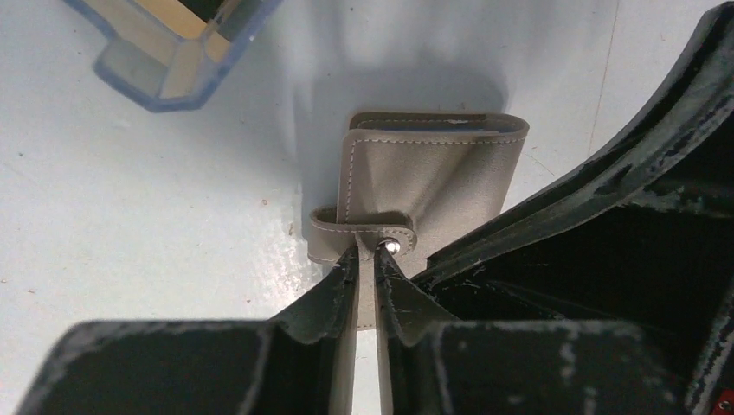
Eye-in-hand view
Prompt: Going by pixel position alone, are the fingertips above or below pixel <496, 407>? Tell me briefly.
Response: The fingertips appear above pixel <496, 407> in the picture.

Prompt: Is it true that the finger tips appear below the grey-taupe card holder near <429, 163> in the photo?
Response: Yes.

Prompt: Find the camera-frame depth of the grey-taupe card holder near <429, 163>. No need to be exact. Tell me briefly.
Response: About 6 in.

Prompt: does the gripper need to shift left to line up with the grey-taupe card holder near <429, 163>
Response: No

